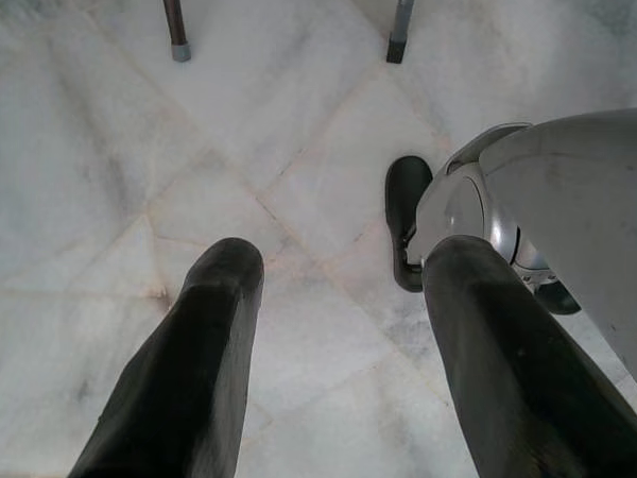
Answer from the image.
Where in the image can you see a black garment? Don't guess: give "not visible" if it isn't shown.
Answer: not visible
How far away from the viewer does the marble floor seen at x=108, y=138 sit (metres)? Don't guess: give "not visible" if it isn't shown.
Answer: 0.62 meters.
